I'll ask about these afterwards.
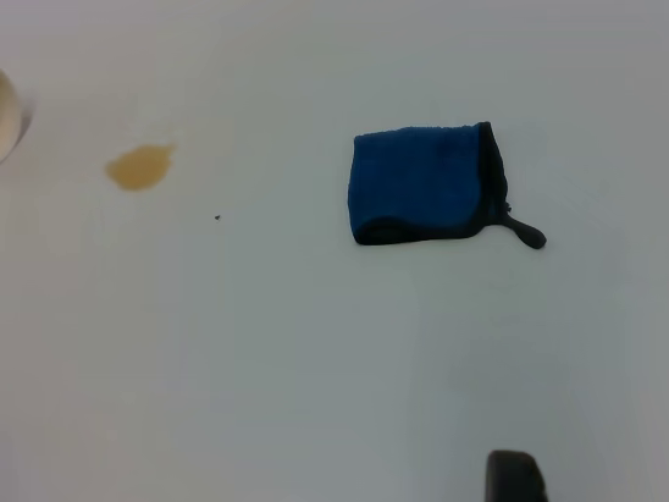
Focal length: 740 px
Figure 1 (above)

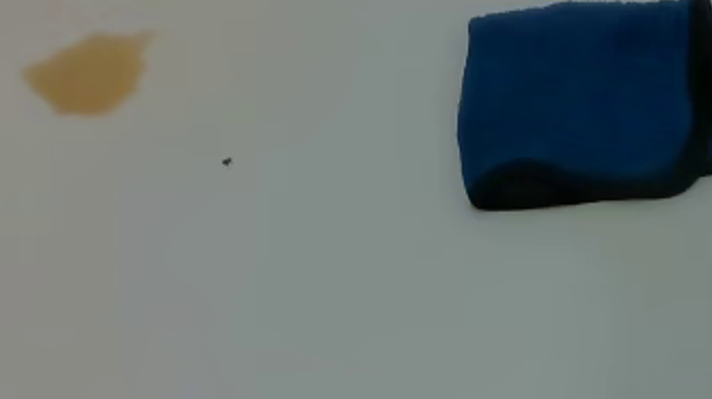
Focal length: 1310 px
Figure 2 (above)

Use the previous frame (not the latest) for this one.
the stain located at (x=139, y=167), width 0.050 metres
